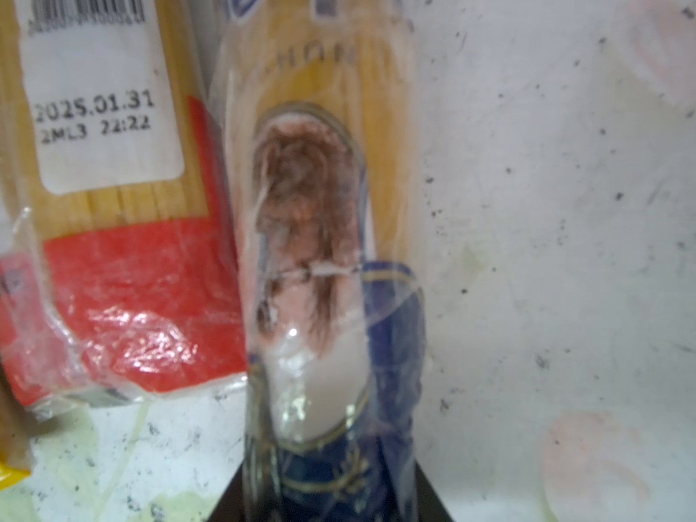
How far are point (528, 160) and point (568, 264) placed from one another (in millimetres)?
34

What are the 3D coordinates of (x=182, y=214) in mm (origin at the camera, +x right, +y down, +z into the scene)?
(-46, -12, 77)

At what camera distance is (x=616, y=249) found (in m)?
0.101

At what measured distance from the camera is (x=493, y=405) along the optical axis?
10.2 cm

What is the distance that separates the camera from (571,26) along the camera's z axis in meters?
0.101

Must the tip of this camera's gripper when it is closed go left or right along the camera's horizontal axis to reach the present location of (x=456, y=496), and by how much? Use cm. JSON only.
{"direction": "right", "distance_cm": 4.6}

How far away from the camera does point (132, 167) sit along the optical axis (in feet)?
0.240

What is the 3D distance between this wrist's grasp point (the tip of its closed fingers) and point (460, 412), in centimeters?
4.8

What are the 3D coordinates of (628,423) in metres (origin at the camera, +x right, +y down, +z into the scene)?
(0.093, 0.051, 0.101)

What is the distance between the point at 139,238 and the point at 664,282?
6.25 inches

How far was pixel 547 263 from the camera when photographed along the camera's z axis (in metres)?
0.101

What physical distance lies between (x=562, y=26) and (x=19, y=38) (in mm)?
154

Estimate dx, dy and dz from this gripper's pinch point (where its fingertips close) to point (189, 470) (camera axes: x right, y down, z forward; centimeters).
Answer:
(-5.3, 1.9, 1.2)

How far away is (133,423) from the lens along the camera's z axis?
0.339 ft

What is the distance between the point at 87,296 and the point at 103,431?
0.216 ft

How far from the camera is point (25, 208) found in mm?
72

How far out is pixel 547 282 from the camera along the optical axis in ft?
0.333

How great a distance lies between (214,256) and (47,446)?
0.110m

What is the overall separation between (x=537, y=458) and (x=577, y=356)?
0.116ft

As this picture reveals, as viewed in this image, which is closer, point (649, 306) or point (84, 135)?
point (84, 135)

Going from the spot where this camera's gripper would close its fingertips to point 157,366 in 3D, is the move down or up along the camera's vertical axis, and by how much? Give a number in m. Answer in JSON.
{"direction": "up", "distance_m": 0.028}

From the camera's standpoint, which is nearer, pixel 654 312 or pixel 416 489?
pixel 416 489

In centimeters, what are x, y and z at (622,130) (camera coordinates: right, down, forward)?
(8.6, -3.8, 10.1)

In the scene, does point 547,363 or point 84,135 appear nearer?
point 84,135

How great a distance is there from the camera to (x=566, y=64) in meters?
0.101
